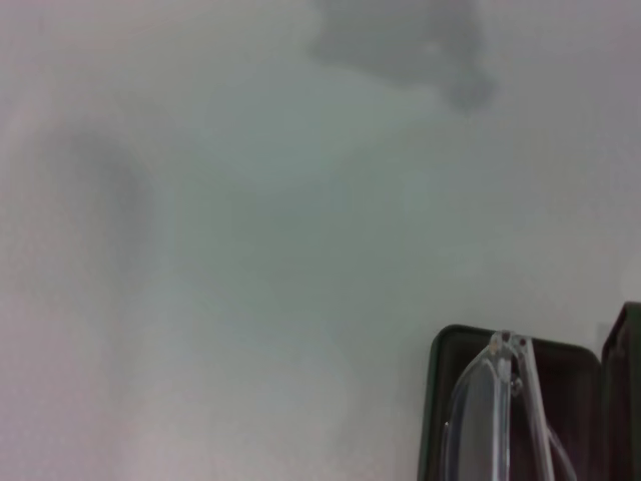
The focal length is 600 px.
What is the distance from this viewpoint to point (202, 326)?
0.826ft

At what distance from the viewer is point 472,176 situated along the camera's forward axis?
0.935 ft

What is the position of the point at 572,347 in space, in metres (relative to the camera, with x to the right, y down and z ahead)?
(0.098, 0.042, 0.246)

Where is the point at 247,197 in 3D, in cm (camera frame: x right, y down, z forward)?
(-3.6, -2.0, 27.5)

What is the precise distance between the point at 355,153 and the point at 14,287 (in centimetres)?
15.8

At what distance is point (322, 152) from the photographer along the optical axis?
11.24 inches

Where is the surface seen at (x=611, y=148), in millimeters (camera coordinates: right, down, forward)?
(137, -45, 295)

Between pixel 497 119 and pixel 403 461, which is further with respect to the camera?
pixel 497 119

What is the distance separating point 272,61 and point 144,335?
147 mm

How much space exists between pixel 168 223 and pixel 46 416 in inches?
3.55

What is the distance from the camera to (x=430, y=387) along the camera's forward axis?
9.58 inches

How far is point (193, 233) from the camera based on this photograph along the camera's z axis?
26.7 centimetres

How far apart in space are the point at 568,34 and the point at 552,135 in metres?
0.064

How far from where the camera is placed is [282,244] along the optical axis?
267mm

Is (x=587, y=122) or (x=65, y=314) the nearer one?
(x=65, y=314)

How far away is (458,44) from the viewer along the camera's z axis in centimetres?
31.3

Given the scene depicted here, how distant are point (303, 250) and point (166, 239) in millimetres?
60

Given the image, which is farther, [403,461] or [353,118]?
[353,118]

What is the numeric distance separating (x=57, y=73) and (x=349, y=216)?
15.6cm

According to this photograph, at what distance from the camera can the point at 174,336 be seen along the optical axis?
0.819 ft

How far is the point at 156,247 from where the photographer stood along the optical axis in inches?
10.37
